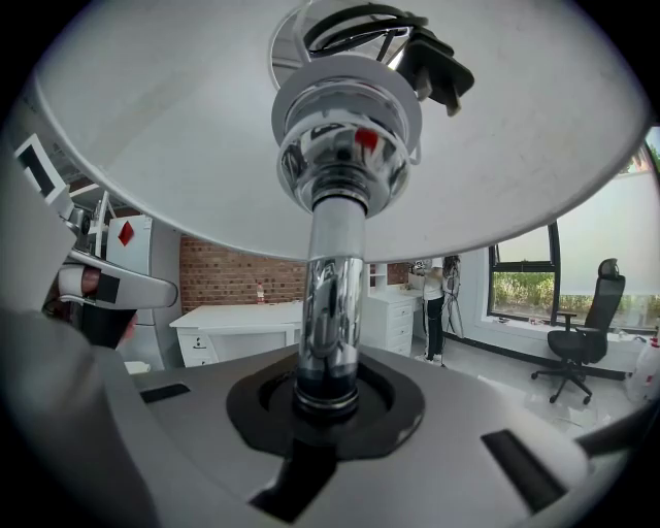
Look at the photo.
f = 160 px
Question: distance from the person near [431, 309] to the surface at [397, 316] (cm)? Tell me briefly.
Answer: They're about 35 cm apart.

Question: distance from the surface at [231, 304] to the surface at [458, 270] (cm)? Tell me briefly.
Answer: They're about 237 cm apart.

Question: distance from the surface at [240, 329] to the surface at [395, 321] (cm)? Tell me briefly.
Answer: They're about 143 cm apart.

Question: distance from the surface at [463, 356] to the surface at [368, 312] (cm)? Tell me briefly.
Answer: They're about 134 cm apart.

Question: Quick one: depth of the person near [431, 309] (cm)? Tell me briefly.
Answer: Roughly 134 cm.

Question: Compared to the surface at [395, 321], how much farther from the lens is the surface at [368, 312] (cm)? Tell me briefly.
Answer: About 26 cm.

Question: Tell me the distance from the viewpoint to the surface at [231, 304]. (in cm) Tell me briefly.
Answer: Maybe 151 cm.

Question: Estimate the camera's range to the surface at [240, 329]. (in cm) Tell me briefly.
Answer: Around 57 cm.

